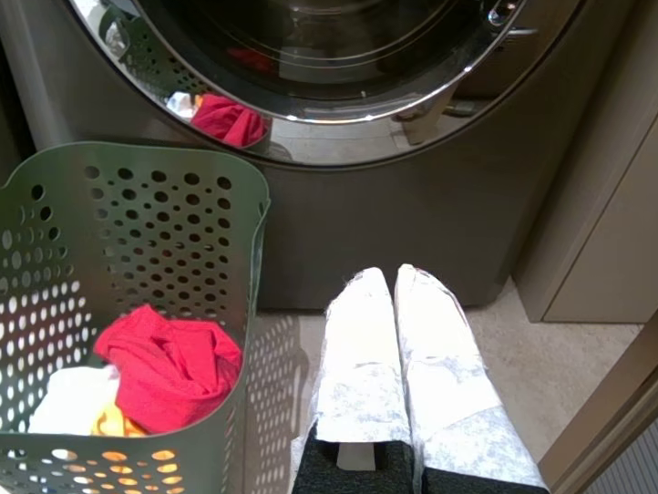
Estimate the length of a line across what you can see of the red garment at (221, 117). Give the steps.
Actual size ≈ 7.5 cm
Edge pixels: (199, 106), (261, 137)
Size in pixels = √((261 - 199)² + (137 - 106)²) = 69 px
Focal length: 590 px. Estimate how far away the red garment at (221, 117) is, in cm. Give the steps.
Distance = focal length × actual size / size in pixels = 590 × 7.5 / 69 = 64.1 cm
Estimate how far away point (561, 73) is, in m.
0.677
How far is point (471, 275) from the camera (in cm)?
91.7
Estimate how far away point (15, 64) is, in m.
0.639
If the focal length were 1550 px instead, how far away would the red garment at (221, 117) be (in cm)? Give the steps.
Distance = focal length × actual size / size in pixels = 1550 × 7.5 / 69 = 168.5 cm
